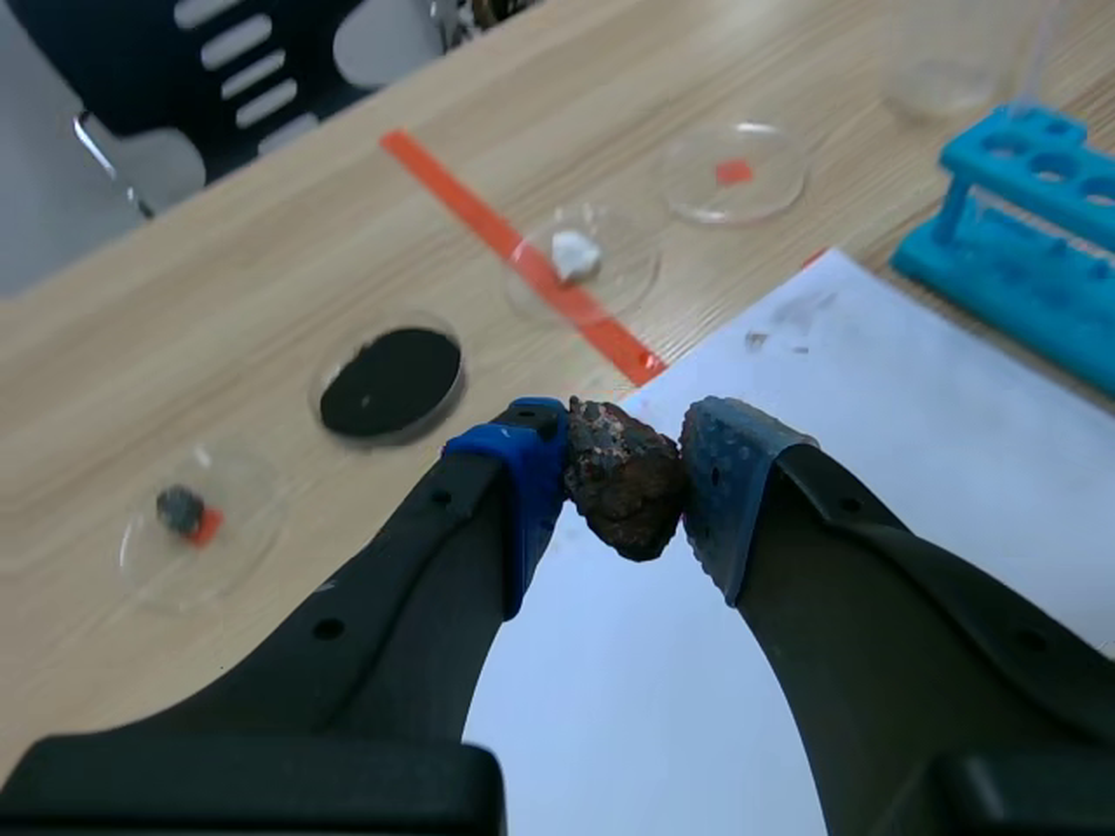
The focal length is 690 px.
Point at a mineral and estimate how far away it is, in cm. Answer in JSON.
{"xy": [622, 500], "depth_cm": 13.4}
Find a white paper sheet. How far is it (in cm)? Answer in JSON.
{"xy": [905, 453], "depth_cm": 30.3}
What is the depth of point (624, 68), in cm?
51.6
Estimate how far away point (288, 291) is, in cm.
44.8
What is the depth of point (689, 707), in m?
0.264
